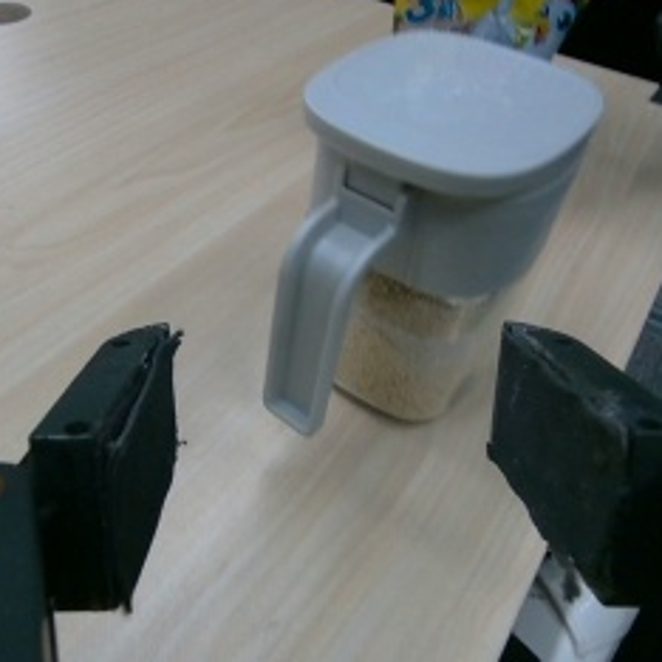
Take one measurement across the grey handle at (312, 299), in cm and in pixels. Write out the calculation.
Physical size ≈ 2.2 cm
Edge pixels: (279, 286), (350, 314)
Size in pixels = √((350 - 279)² + (314 - 286)²) = 76 px
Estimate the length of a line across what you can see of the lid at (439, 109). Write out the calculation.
Physical size ≈ 7.2 cm
Edge pixels: (322, 74), (571, 149)
Size in pixels = √((571 - 322)² + (149 - 74)²) = 260 px
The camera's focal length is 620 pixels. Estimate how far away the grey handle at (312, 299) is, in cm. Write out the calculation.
Distance = focal length · physical size / size in pixels = 620 · 2.2 / 76 = 17.9 cm
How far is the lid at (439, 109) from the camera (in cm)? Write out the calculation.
Distance = focal length · physical size / size in pixels = 620 · 7.2 / 260 = 17.2 cm
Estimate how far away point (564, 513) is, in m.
0.081
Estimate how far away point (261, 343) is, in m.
0.261
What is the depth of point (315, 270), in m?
0.171
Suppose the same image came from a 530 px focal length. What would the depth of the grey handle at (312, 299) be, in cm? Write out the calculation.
Distance = focal length · physical size / size in pixels = 530 · 2.2 / 76 = 15.3 cm
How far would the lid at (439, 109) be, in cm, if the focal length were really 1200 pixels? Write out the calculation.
Distance = focal length · physical size / size in pixels = 1200 · 7.2 / 260 = 33.2 cm
